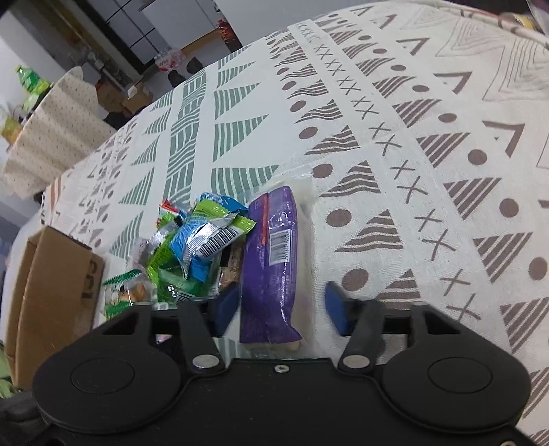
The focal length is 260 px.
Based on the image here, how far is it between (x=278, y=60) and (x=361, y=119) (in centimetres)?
19.5

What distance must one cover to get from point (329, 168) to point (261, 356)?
14.8cm

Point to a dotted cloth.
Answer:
(58, 137)

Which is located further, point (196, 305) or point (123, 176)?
point (123, 176)

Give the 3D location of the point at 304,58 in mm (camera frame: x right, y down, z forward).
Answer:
(31, -225, 291)

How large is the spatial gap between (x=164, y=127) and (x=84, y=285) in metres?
0.282

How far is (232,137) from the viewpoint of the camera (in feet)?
0.902

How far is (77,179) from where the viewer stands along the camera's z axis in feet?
1.704

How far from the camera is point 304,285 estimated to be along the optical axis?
16.6cm

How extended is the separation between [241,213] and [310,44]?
0.288 metres

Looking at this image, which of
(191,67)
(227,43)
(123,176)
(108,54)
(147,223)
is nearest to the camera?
(147,223)

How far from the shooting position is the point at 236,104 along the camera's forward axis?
306 mm

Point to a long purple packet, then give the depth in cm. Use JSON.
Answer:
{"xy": [275, 247], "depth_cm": 14.3}

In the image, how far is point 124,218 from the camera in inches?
11.91

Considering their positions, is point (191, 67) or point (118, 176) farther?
point (191, 67)

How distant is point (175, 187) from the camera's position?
281 mm

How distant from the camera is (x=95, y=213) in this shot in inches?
14.72

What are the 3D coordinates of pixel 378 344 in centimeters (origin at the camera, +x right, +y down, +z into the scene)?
(2.7, 3.3, 6.3)

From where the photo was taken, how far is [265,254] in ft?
0.475
